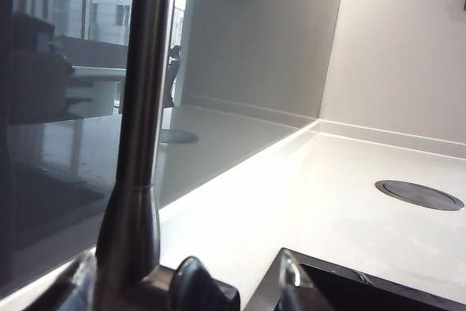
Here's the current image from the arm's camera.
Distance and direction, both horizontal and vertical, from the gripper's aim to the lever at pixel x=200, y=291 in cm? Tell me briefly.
0.0cm to the right and 5.3cm down should do it.

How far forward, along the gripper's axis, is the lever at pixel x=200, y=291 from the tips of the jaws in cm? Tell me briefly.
3.1cm from the fingertips.

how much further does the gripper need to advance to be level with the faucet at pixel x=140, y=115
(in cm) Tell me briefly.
The faucet at pixel x=140, y=115 is 10.9cm ahead.

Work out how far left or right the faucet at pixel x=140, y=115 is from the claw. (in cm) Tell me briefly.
Roughly 3.6cm to the left.

